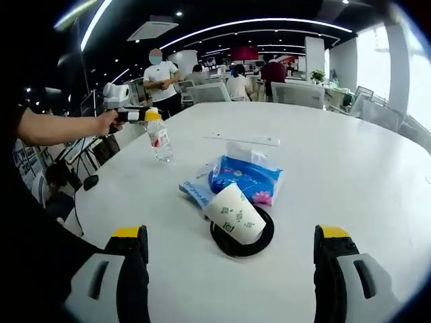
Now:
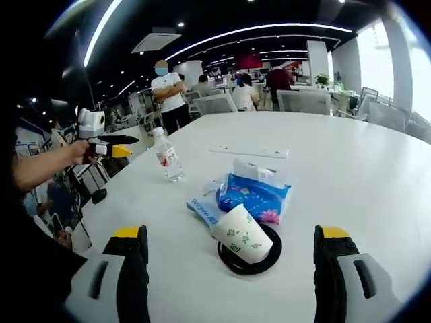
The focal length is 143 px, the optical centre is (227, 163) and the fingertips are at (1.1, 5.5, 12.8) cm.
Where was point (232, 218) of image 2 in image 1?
[225, 196]
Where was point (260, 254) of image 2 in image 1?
[253, 234]
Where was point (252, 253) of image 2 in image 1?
[246, 233]
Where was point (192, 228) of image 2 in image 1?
[184, 209]
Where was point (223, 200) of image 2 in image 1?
[216, 181]
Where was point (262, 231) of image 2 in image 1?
[255, 210]
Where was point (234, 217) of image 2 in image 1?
[228, 195]
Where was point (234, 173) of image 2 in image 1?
[227, 156]
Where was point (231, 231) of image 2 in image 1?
[225, 209]
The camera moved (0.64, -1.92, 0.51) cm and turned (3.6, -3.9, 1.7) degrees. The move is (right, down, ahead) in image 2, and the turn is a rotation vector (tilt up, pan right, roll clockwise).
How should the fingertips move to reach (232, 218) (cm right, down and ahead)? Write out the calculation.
In image 1: (225, 196)
Lens distortion: too large to triangulate
Depth ≈ 19.6 cm
Right of the camera ≈ 0.7 cm
Down from the camera ≈ 7.9 cm
From the fingertips = (right, down, depth) - fingertips = (0.7, 7.9, 19.6) - (1.1, 5.5, 12.8) = (-0.4, 2.4, 6.8) cm
Would closing now pinch that exact spot? no
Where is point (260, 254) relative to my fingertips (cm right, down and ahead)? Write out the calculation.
In image 1: (253, 234)
Lens distortion: too large to triangulate
Depth ≈ 17.3 cm
Right of the camera ≈ 4.8 cm
Down from the camera ≈ 13.2 cm
From the fingertips = (right, down, depth) - fingertips = (4.8, 13.2, 17.3) - (1.1, 5.5, 12.8) = (3.7, 7.7, 4.5) cm
Would closing now pinch that exact spot? no
